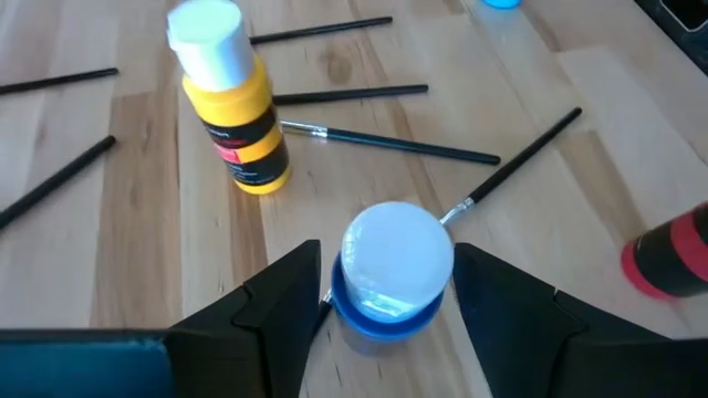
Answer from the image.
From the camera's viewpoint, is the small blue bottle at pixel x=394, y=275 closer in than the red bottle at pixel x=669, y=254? yes
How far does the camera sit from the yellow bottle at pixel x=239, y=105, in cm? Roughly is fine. about 14 cm
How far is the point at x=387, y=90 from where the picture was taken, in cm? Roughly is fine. about 24 cm
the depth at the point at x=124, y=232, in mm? about 192 mm
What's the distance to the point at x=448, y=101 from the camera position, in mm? about 236 mm
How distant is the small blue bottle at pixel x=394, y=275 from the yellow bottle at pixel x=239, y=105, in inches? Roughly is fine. about 4 in
